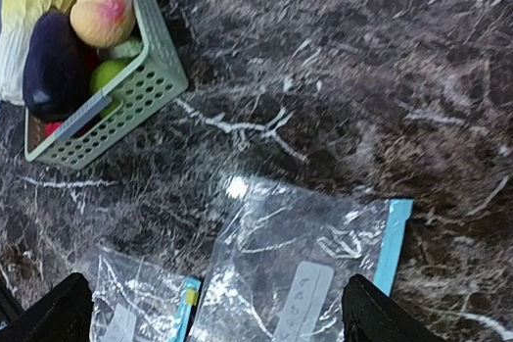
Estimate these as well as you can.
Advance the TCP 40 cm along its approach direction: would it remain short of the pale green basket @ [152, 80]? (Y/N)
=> N
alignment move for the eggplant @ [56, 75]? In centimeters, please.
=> 15.9 cm to the left, 0.1 cm up
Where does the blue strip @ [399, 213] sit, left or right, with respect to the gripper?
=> right
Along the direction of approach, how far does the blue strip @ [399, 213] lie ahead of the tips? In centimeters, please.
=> around 9.8 cm
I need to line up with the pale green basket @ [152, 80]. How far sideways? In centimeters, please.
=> 6.5 cm to the left
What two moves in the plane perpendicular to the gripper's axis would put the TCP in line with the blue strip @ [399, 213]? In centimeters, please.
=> 12.8 cm to the right, 5.7 cm down
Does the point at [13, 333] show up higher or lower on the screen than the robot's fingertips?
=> lower
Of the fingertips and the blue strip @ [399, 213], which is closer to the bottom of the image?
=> the fingertips
